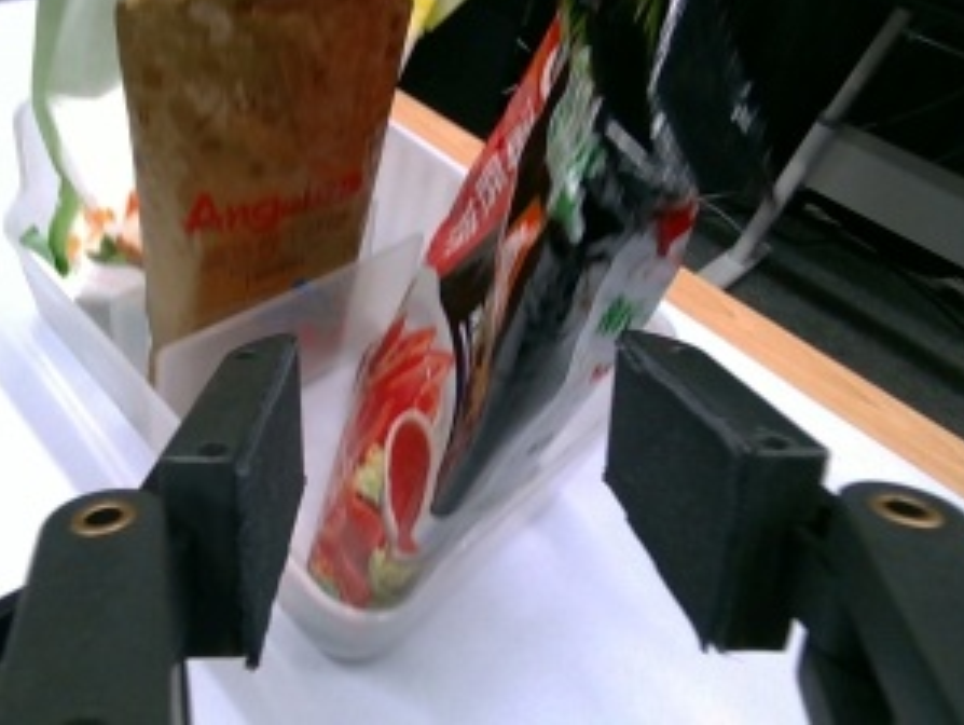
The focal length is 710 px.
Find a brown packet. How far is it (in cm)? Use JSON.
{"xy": [263, 30], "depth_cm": 18.3}
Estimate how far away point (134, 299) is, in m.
0.25
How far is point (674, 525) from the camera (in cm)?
8.4
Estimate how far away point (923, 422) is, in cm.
40.5
